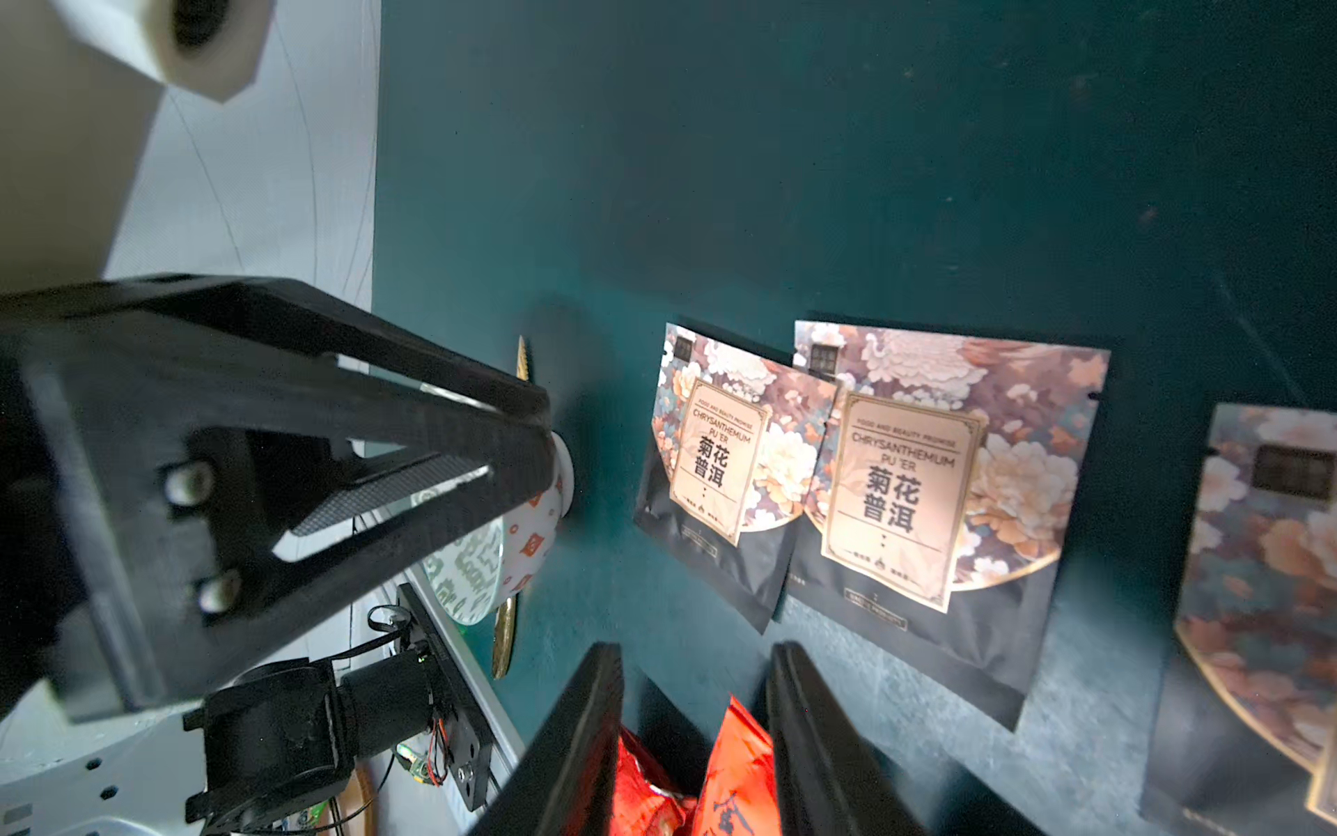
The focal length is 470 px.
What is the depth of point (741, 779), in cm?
15.8
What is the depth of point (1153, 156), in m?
0.104
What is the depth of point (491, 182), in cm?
32.2
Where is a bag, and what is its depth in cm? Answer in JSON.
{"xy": [740, 410], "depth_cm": 18.1}
